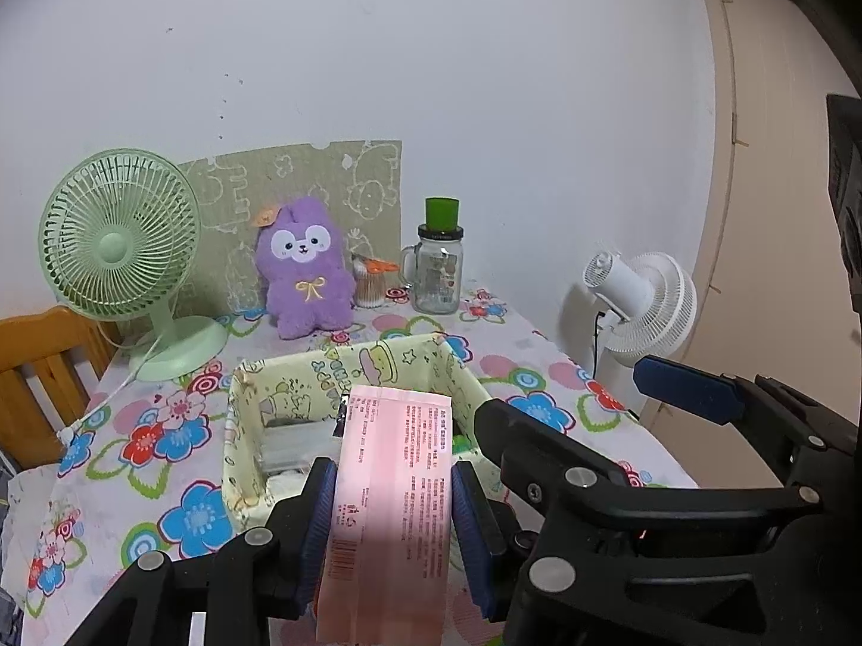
**To line the green fan near column 118, row 233 up vertically with the purple plush toy in the picture, must the green fan near column 118, row 233 slide to the right?
1. yes 2. no**
1

**If fog creeps into the image from the top edge, which of the green fan near column 118, row 233 or the pink packet near column 383, row 584 is swallowed first?
1. the pink packet 2. the green fan**
2

**With the origin at the white fan near column 648, row 292 and x increasing to the left in the image, is the pink packet near column 383, row 584's x coordinate positive or negative?
1. negative 2. positive**
2

**Sliding the white fan near column 648, row 292 straight sideways out of the frame, which way is the longer trip, right or left?
1. right 2. left**
2

**If a background remover erased everything farther away than the nearer of the purple plush toy and the pink packet near column 383, row 584, would the purple plush toy survive?
1. yes 2. no**
2

**Quick one: tapping the green fan near column 118, row 233 to move it nearer the pink packet near column 383, row 584. left or right side, as seen in the image?
1. left 2. right**
1

